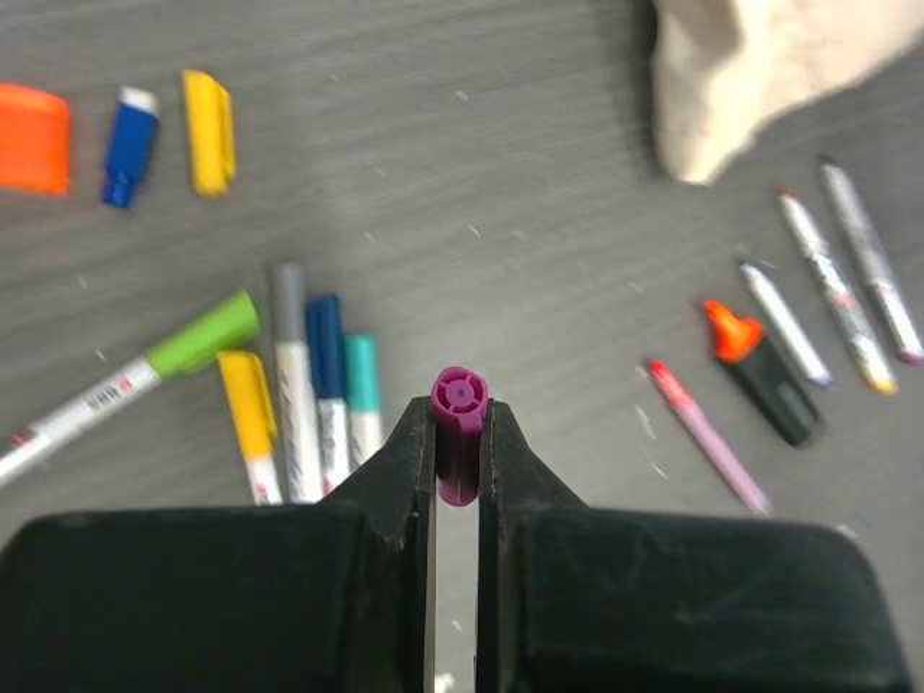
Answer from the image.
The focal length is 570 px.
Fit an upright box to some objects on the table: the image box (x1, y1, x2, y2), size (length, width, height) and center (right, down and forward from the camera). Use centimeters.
- orange plastic cap: [705, 299, 764, 362]; [3.1, 2.3, 1.6]; [13.4, -1.1, 28.2] cm
- black orange marker: [705, 300, 823, 446]; [9.5, 2.6, 1.6]; [15.1, 1.4, 28.9] cm

